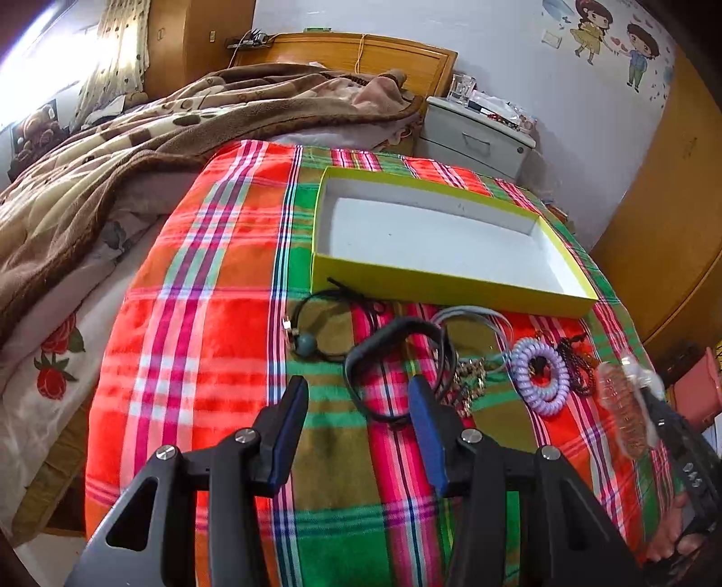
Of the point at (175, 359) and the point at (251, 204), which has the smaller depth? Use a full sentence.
Of the point at (175, 359) and the point at (251, 204), the lower depth value goes to the point at (175, 359).
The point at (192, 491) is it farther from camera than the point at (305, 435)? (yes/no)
no
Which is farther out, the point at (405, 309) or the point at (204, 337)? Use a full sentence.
Comparing how far the point at (405, 309) and the point at (204, 337) are from the camera, the farther is the point at (405, 309).
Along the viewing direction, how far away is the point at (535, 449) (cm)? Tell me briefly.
The point at (535, 449) is at a depth of 13.5 cm.
